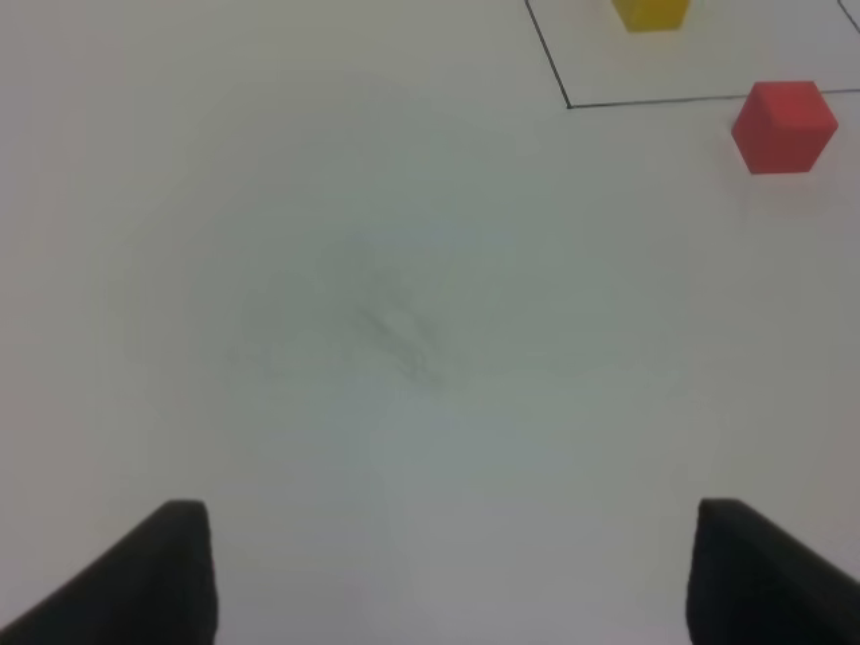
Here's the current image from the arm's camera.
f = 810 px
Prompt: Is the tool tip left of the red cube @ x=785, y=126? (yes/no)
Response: Yes.

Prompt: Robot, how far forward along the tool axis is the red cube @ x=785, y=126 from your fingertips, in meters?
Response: 0.338 m.

